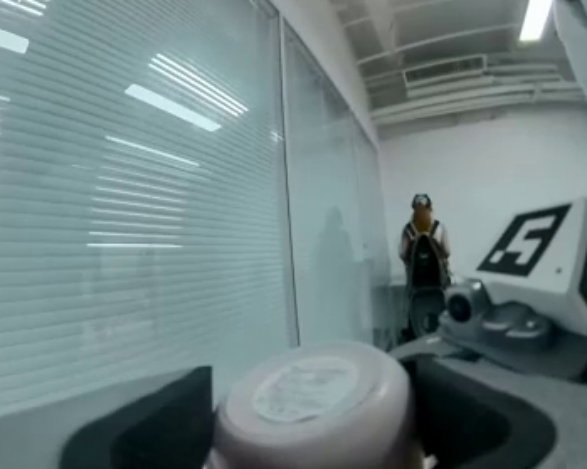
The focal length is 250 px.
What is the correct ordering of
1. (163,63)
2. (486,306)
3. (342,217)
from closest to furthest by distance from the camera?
1. (486,306)
2. (163,63)
3. (342,217)

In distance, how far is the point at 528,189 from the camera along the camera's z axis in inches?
105.22

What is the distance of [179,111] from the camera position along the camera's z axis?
0.645 meters

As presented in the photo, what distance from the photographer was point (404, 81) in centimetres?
266.9

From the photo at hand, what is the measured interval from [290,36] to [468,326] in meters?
1.772

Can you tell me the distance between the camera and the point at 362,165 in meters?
2.474

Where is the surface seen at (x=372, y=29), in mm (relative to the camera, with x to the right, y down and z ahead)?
(924, -2512, 2528)

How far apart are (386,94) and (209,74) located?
134.25 inches

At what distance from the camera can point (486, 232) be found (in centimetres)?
287.4

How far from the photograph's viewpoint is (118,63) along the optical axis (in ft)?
1.584

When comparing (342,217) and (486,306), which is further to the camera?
(342,217)

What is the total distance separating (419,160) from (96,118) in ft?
12.261

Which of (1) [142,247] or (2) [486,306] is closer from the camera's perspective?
(2) [486,306]

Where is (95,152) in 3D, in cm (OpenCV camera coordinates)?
(-41.2, -17.3, 44.5)

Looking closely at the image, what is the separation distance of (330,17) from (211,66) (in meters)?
2.250

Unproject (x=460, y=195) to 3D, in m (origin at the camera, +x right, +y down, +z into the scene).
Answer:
(2.275, -0.549, 3.068)

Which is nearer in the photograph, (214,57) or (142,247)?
(142,247)

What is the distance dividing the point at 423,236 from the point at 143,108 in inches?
96.47

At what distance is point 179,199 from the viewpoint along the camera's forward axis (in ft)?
2.060

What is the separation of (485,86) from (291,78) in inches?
116.28

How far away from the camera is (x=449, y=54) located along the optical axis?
266.7 centimetres

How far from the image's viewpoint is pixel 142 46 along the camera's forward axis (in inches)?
21.10

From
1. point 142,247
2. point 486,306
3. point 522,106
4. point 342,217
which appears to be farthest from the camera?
point 522,106
